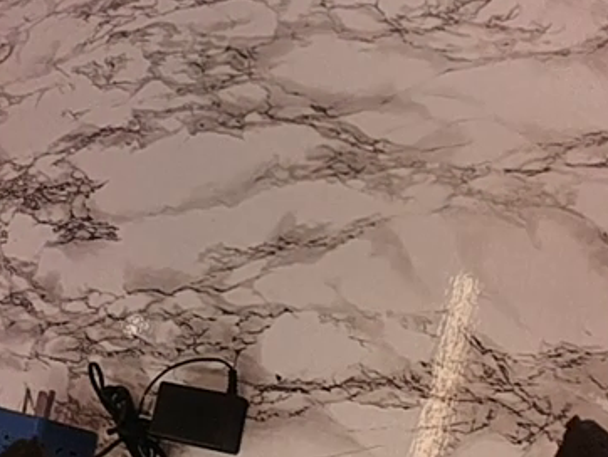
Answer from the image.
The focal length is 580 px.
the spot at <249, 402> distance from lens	34.0cm
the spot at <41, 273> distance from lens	42.9cm
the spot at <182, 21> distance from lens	51.4cm
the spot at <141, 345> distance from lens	37.7cm
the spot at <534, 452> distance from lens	28.1cm
